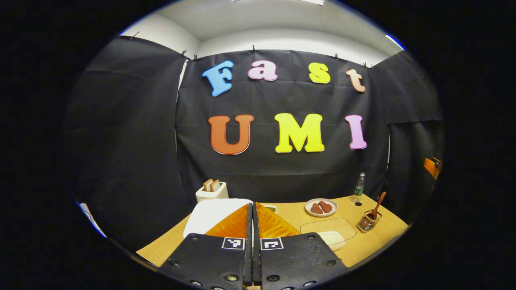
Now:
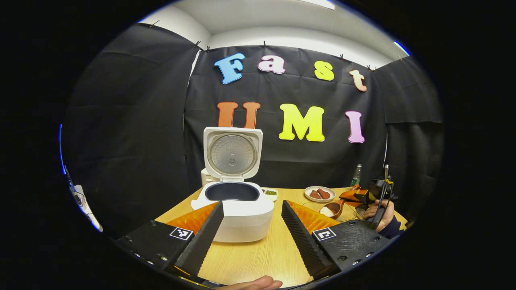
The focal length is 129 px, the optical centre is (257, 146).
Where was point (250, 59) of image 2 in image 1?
[239, 67]
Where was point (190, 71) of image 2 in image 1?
[177, 84]
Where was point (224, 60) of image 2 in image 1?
[212, 70]
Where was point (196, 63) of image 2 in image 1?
[184, 75]
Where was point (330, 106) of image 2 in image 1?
[328, 111]
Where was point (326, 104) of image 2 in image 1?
[324, 110]
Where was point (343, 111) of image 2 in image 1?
[343, 116]
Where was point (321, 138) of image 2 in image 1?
[321, 148]
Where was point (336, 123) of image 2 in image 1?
[336, 129]
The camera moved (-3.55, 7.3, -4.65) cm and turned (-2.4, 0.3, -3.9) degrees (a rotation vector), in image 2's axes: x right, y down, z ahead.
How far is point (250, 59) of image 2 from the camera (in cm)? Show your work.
Same point in image 1: (239, 67)
Lens distortion: too large to triangulate
Depth ≈ 82.1 cm
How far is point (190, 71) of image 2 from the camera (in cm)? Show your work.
Same point in image 1: (177, 84)
Lens distortion: too large to triangulate
Depth ≈ 75.0 cm
